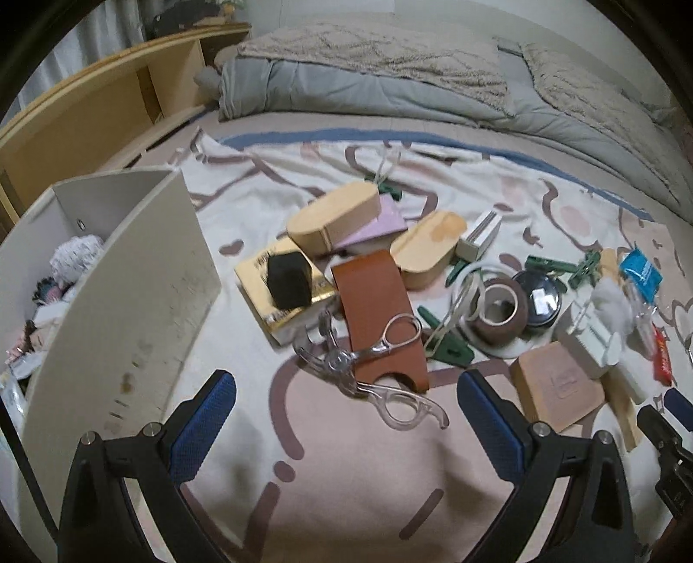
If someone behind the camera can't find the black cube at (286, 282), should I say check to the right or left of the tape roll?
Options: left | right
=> left
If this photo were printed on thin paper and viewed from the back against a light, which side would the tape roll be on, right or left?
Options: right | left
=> left
